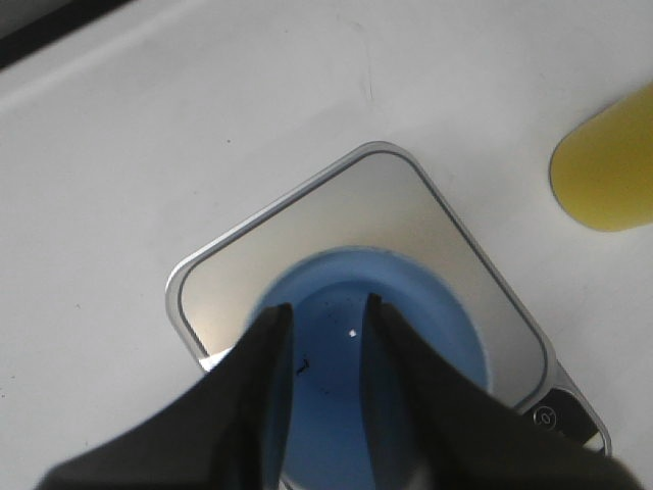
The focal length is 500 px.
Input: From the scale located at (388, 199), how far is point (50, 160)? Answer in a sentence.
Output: The Euclidean distance from the scale located at (388, 199) to point (50, 160) measures 18.4cm.
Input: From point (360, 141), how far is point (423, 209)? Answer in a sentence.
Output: The Euclidean distance from point (360, 141) to point (423, 209) measures 6.6cm.
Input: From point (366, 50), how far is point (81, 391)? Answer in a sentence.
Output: The Euclidean distance from point (366, 50) to point (81, 391) measures 24.4cm.
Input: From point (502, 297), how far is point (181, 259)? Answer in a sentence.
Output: The Euclidean distance from point (502, 297) to point (181, 259) measures 16.5cm.
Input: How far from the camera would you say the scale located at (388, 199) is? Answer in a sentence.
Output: Looking through the camera, the scale located at (388, 199) is about 24.4cm away.
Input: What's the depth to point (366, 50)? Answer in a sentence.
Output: The distance between the lens and point (366, 50) is 30.2cm.
